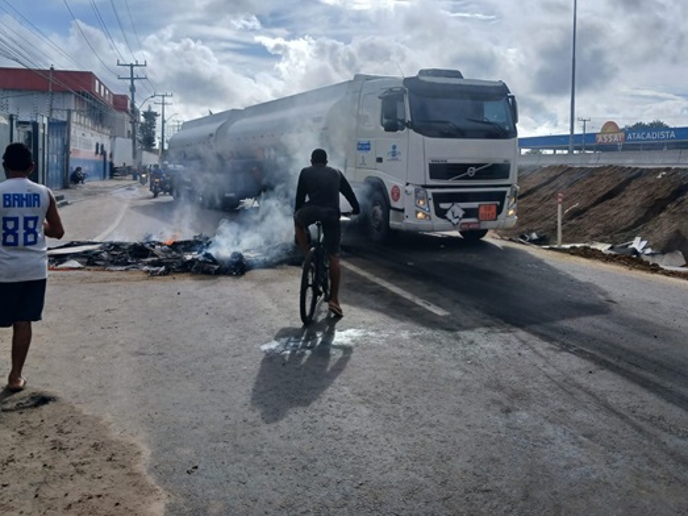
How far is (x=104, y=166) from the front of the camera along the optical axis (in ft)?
216

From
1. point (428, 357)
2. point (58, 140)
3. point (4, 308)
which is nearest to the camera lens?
point (4, 308)

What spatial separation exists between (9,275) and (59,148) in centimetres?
4114

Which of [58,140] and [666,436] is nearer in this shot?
[666,436]

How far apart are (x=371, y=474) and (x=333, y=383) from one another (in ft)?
4.94

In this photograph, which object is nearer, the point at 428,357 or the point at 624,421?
the point at 624,421

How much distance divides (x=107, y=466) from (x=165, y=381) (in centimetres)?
148

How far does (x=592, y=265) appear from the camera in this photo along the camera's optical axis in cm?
1173

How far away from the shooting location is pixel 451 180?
39.6ft

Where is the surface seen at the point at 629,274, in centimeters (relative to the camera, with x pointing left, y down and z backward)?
(-458, 26, -1081)

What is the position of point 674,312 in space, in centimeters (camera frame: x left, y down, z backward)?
(-384, 63, -781)

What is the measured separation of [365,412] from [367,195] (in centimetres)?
918

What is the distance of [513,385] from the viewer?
17.0 feet

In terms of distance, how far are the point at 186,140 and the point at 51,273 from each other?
19.3m

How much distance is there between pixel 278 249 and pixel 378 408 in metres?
7.97

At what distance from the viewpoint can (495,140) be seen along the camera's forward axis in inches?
482

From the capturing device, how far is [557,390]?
5.08 metres

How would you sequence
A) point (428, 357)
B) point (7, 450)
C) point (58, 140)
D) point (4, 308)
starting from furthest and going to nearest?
point (58, 140), point (428, 357), point (4, 308), point (7, 450)

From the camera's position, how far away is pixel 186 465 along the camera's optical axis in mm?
3853

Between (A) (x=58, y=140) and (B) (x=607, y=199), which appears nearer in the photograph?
(B) (x=607, y=199)

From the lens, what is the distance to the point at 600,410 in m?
4.70

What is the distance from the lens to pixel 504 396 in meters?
4.94

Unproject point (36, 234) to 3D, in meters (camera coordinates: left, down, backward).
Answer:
(2.17, -0.16, -4.85)
